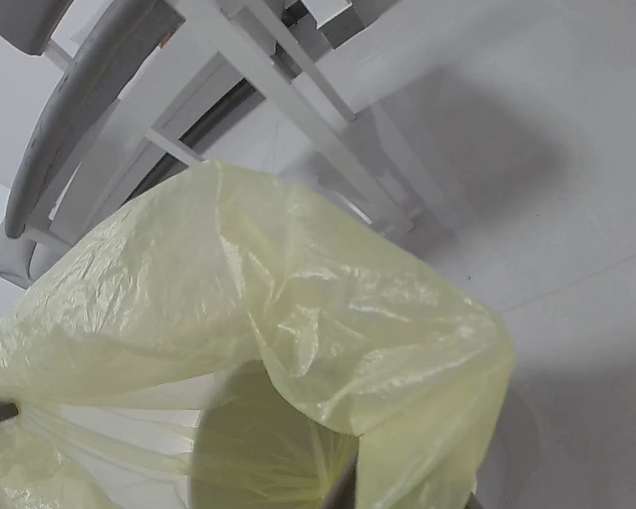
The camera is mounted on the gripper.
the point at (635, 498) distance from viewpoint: 0.153 metres.
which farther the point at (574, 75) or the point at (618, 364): The point at (574, 75).
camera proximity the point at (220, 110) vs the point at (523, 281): The point at (523, 281).
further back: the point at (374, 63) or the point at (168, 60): The point at (374, 63).
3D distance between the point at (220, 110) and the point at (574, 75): 1.394 metres.
